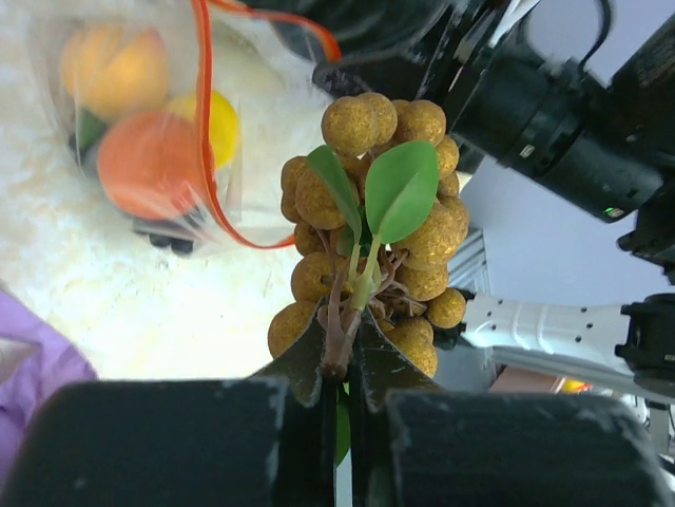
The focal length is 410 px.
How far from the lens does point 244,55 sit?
47.5 cm

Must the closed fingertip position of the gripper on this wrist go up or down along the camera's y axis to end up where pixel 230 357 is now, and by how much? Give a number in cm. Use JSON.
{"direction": "down", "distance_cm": 10.3}

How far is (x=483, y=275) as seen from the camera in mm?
906

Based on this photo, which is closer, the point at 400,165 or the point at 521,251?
the point at 400,165

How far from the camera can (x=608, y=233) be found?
2.376 ft

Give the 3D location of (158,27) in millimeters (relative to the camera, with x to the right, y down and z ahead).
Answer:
(-184, -226, 407)

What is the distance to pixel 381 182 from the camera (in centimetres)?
13.0

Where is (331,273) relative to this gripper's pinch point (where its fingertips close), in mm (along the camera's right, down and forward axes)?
(-5, -12, 4)

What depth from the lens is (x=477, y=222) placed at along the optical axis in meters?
0.89

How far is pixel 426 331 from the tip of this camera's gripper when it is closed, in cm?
4.3

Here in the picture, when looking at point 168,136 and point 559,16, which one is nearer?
point 168,136

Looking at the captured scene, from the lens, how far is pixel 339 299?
0.421 feet

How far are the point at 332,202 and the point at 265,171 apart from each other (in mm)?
382

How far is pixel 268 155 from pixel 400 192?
1.332 ft

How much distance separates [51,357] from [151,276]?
109 mm

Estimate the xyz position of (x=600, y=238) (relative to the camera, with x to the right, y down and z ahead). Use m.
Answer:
(0.464, -0.029, 0.735)

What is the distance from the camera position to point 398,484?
1.21 inches

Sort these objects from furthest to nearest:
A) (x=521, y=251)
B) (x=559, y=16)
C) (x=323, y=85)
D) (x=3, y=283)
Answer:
(x=521, y=251), (x=559, y=16), (x=3, y=283), (x=323, y=85)

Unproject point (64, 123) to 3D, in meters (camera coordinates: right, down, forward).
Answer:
(-0.244, -0.115, 0.357)

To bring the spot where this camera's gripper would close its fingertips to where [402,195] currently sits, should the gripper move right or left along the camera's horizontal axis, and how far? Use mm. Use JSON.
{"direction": "right", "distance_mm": 18}

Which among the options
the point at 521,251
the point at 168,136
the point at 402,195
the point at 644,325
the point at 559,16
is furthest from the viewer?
the point at 521,251

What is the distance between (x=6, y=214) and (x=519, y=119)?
387 millimetres

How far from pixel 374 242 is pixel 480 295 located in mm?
468

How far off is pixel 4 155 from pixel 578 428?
42.8 cm

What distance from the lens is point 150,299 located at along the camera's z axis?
0.42 metres

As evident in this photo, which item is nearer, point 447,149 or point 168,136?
point 447,149

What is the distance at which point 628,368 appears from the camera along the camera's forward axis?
1.365 feet
